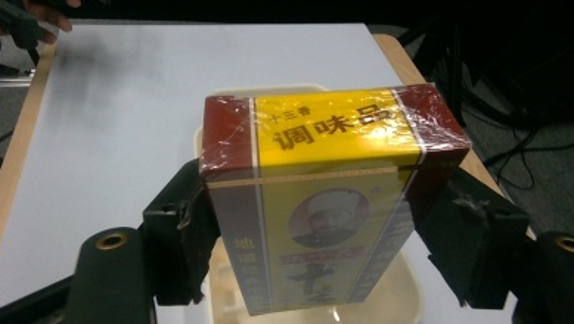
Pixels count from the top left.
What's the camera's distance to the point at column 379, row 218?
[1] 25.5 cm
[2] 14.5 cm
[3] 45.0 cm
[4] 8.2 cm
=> 4
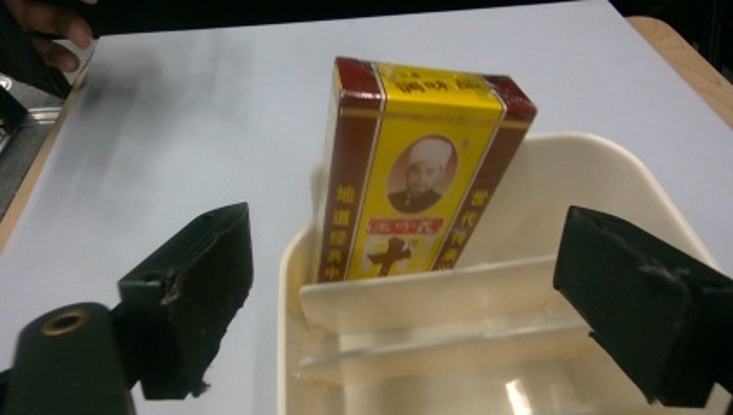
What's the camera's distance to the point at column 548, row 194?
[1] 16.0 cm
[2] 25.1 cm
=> 1
